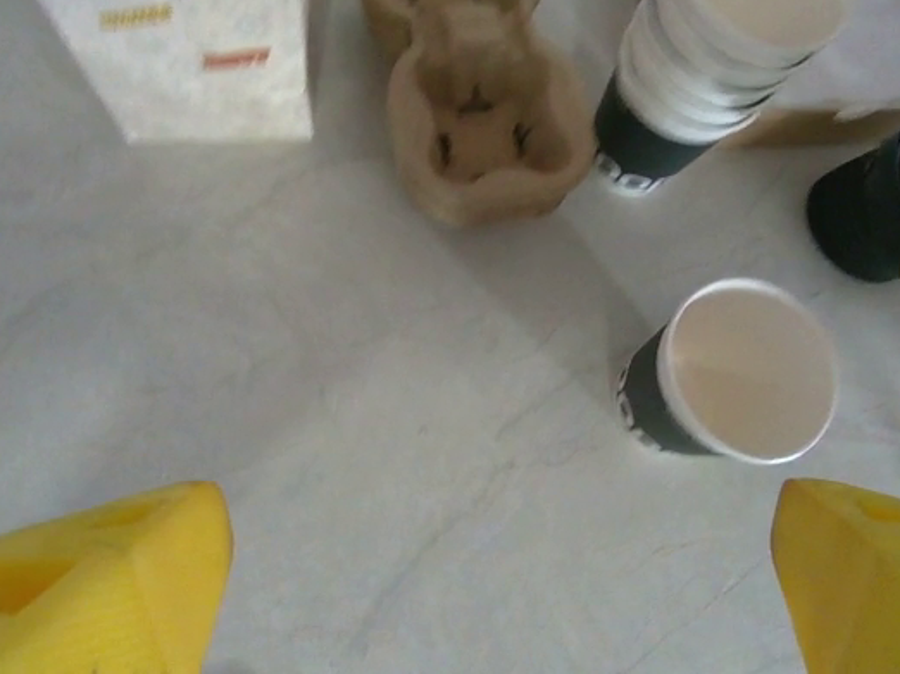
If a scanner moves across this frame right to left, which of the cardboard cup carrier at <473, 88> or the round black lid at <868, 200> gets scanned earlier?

The round black lid.

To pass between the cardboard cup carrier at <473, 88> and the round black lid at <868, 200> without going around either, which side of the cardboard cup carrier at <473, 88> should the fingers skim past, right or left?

Right.

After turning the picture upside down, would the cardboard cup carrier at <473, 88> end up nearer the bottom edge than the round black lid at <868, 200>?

Yes.

